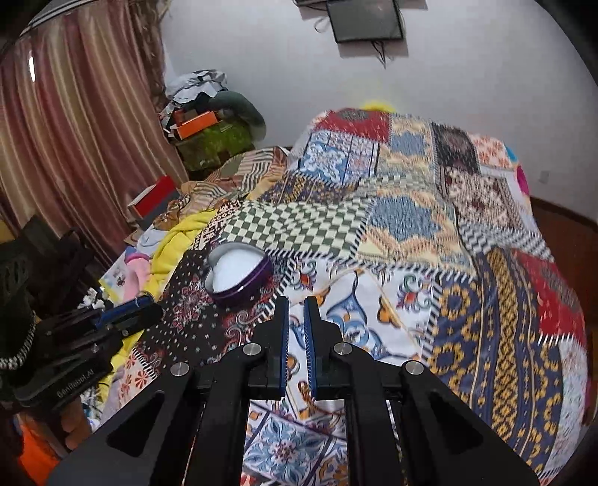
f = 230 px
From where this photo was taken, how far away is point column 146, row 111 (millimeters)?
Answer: In this image, the depth of point column 146, row 111 is roughly 1329 mm.
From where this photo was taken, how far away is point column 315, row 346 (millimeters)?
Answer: In this image, the depth of point column 315, row 346 is roughly 81 mm.
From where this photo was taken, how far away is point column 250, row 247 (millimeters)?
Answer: In this image, the depth of point column 250, row 247 is roughly 342 mm.
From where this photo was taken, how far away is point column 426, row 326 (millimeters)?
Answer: In this image, the depth of point column 426, row 326 is roughly 216 mm.
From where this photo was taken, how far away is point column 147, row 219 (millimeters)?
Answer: In this image, the depth of point column 147, row 219 is roughly 1045 mm.
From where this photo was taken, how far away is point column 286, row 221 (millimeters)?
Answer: In this image, the depth of point column 286, row 221 is roughly 399 mm.
